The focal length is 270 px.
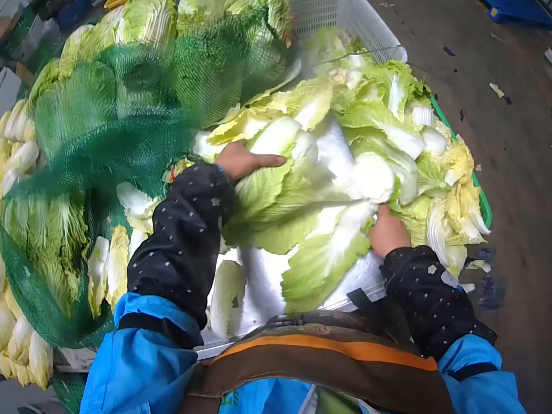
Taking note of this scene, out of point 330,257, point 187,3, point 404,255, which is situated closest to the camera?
point 404,255

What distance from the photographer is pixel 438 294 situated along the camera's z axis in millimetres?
319

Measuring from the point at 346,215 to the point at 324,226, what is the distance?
50 mm

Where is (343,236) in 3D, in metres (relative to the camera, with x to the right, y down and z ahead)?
(0.129, 0.058, 0.509)

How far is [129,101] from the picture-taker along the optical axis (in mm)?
507

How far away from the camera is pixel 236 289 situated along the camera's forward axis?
1.744ft

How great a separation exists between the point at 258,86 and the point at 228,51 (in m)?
0.120

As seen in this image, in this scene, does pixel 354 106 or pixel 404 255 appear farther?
pixel 354 106

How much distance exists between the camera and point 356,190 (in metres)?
0.522

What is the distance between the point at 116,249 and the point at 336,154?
0.569 m

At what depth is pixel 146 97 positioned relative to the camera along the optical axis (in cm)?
51.9

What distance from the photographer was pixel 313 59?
117.8 centimetres

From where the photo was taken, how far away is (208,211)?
0.346 meters

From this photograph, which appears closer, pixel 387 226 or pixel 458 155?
pixel 387 226

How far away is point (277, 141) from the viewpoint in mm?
458

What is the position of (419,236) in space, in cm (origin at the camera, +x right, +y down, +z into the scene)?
(38.4, 8.4, 65.8)

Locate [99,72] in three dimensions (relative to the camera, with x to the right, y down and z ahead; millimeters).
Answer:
(-415, -281, 452)

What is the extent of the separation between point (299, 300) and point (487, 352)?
335 millimetres

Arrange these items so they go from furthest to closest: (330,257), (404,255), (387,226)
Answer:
(330,257), (387,226), (404,255)

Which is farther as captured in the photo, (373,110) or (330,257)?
(373,110)

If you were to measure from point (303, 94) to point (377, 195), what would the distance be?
26.3 centimetres

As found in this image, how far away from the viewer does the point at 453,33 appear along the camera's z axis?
1504 mm

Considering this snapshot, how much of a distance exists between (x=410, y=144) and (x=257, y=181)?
450mm
